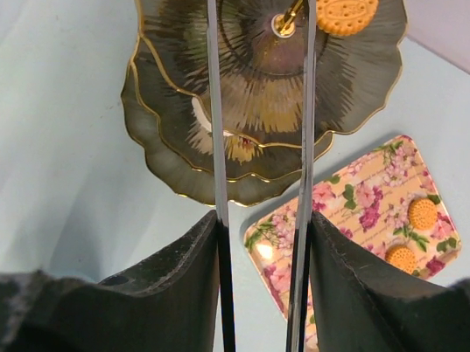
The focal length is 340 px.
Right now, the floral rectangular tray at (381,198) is 0.392 meters from the gripper tips.
